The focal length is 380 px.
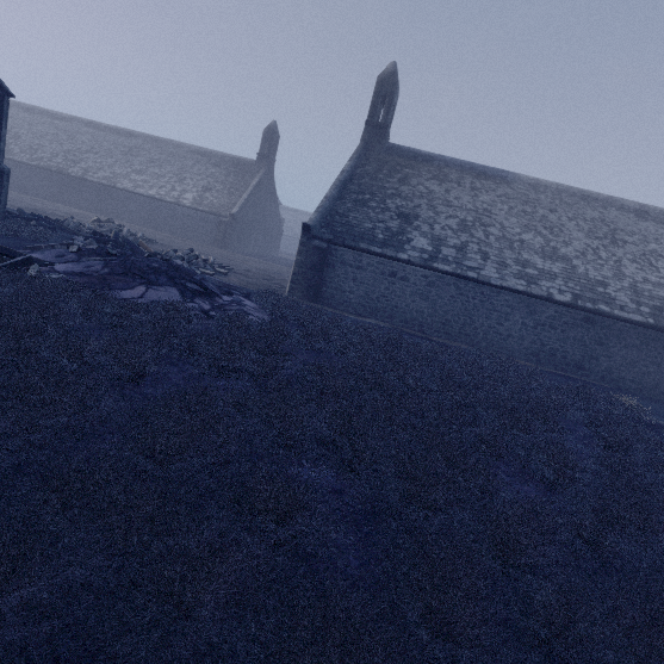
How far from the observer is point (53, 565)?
2326 millimetres

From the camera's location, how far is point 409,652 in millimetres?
2231

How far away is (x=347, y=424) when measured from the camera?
5120mm

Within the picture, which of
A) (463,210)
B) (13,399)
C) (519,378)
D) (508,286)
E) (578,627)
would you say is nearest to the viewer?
(578,627)

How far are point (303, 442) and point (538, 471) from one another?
3.66 meters

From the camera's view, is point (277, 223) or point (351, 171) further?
point (277, 223)

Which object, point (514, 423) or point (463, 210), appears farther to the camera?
point (463, 210)

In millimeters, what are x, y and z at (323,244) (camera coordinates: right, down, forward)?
(-330, -3822, 16676)

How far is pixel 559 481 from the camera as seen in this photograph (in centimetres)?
504

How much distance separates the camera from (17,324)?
545 centimetres

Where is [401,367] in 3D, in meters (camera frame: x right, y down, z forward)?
(1.56, 0.79, 8.46)

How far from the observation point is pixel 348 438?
186 inches

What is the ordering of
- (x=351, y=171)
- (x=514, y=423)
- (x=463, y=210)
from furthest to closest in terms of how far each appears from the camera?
1. (x=351, y=171)
2. (x=463, y=210)
3. (x=514, y=423)

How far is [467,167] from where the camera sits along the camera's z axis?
68.3 ft

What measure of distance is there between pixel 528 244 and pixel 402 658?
18.3 metres

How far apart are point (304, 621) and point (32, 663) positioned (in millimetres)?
1349

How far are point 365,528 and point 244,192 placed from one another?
120 feet

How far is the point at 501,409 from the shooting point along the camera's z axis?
23.0ft

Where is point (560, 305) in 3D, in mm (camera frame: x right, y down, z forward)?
(9602, -1114, 15494)

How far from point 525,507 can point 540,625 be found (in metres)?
1.62

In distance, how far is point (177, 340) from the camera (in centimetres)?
717

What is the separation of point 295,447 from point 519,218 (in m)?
18.1

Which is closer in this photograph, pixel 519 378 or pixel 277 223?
pixel 519 378
